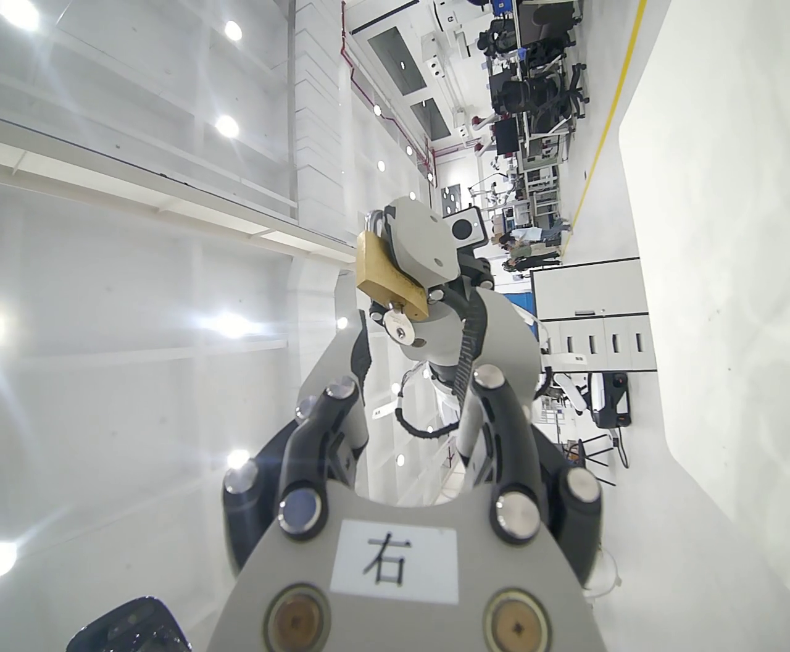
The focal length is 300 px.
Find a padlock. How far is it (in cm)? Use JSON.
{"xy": [386, 278], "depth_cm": 14.5}
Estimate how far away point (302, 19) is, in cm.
396.1
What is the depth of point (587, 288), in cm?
179.7
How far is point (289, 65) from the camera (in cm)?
405.4
